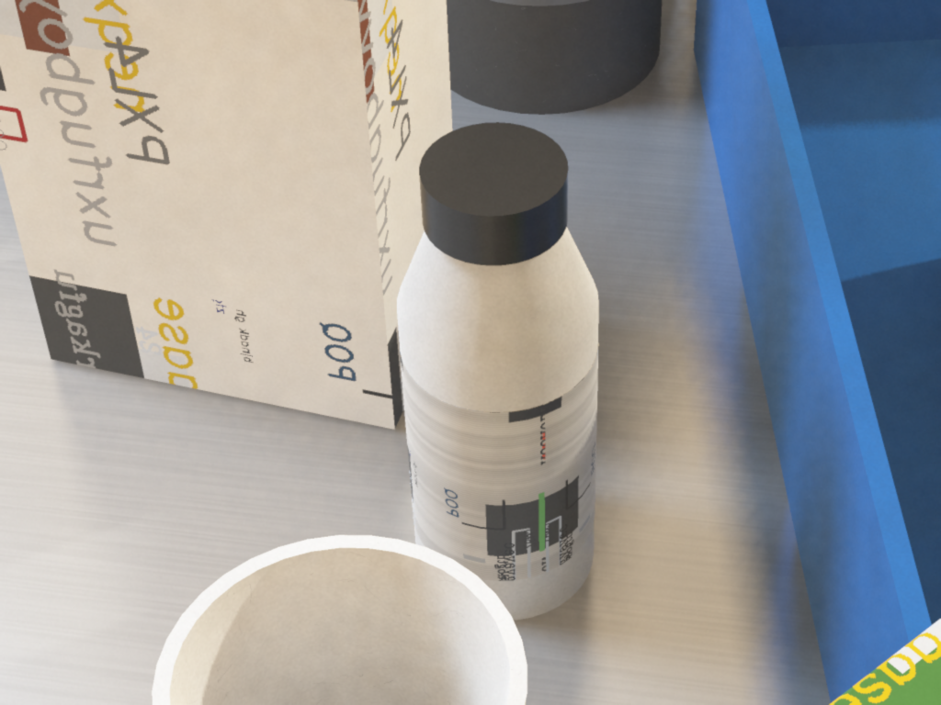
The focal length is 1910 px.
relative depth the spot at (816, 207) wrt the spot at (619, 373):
-7 cm.
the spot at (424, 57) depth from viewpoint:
46 cm.
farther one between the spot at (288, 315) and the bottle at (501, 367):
The spot at (288, 315).
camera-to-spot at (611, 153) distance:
58 cm.
